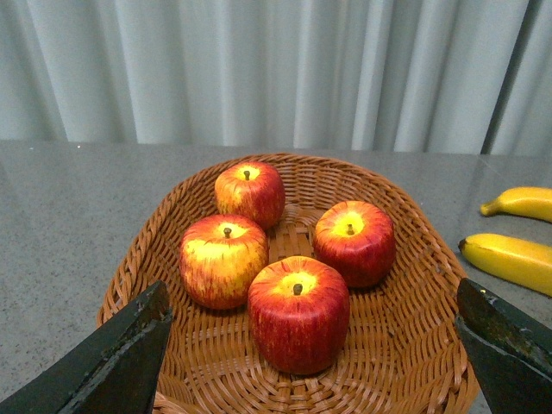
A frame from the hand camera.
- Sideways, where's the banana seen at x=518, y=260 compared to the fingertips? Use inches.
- 8.4 inches right
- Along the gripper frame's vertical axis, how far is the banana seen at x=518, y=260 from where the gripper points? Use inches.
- 5.0 inches down
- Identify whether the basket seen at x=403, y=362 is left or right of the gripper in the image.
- Right
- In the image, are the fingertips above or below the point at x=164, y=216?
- Below
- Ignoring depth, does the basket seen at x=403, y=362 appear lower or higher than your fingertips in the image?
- Lower
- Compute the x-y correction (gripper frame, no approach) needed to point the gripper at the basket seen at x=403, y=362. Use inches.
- 3.0 inches right, 5.2 inches down
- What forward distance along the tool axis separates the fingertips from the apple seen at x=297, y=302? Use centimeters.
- 7.1 centimeters
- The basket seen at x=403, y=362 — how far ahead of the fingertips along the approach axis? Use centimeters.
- 6.9 centimeters
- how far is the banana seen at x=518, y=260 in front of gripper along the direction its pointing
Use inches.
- 6.7 inches
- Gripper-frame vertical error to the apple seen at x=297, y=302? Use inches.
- 3.0 inches down
